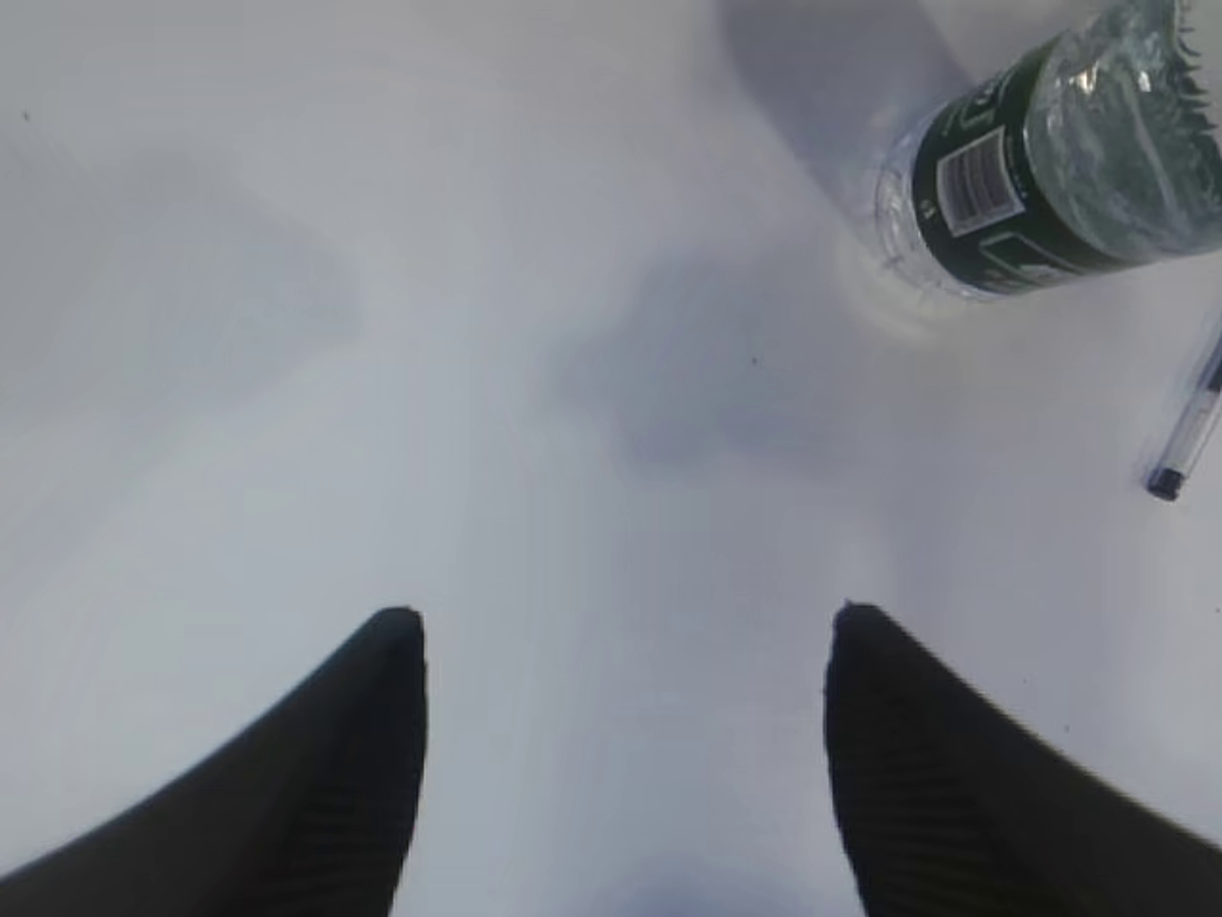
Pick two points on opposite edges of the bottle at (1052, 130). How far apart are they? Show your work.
Physical span ≈ 5.3 cm
Opposite edges: (1035, 50), (1085, 275)
Span in pixels = √((1085 − 1035)² + (275 − 50)²) = 230 px
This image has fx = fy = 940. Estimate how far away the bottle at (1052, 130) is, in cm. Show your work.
Distance from the camera = focal length × physical span ÷ span in pixels = 940 × 5.3 ÷ 230 = 21.7 cm
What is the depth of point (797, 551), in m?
0.283
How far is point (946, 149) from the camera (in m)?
0.241
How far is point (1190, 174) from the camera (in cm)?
17.9
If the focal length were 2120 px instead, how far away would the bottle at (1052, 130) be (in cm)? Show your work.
Distance from the camera = focal length × physical span ÷ span in pixels = 2120 × 5.3 ÷ 230 = 48.9 cm
